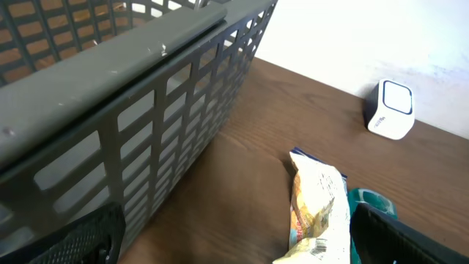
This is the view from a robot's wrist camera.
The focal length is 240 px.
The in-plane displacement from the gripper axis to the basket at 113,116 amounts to 4 cm to the left and 4 cm up.
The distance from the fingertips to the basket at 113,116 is 6 cm.
